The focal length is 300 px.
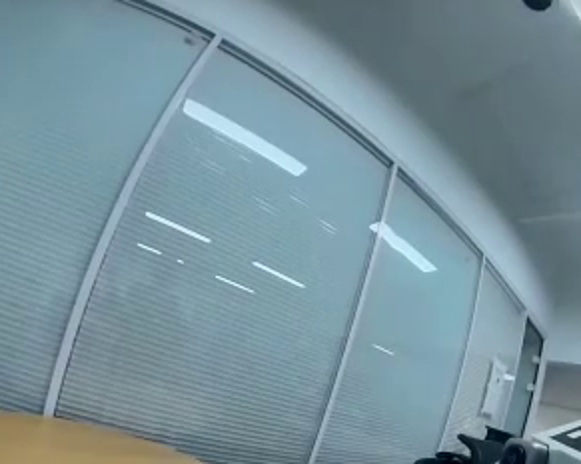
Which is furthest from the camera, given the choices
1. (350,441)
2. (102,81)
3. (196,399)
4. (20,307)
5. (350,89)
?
(350,89)

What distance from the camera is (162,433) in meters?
0.85

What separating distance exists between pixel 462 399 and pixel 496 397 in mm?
634

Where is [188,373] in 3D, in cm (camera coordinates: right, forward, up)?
(-36.9, 95.7, -48.5)

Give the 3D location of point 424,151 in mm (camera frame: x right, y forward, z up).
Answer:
(867, 2002, 565)

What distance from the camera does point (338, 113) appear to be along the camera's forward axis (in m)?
1.60

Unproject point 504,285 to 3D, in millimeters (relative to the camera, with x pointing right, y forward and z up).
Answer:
(1850, 2325, -343)

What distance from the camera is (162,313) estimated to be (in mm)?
971

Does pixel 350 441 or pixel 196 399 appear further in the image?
pixel 350 441

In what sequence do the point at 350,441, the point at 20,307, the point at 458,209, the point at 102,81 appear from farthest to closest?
the point at 458,209, the point at 350,441, the point at 102,81, the point at 20,307

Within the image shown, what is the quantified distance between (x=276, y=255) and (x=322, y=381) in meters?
0.60

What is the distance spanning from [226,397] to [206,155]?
0.94m

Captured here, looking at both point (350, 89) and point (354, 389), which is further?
point (350, 89)

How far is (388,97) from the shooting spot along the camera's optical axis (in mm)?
1935

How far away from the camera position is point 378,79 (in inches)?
75.96

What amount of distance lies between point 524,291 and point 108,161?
3.36 metres

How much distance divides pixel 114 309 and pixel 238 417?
0.62 metres

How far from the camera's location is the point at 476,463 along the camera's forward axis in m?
0.50

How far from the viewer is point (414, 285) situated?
65.48 inches

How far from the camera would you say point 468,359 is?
186.3cm

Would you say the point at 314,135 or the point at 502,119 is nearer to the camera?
the point at 314,135

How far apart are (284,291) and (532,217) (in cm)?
274.9

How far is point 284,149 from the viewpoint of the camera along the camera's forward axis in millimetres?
1402
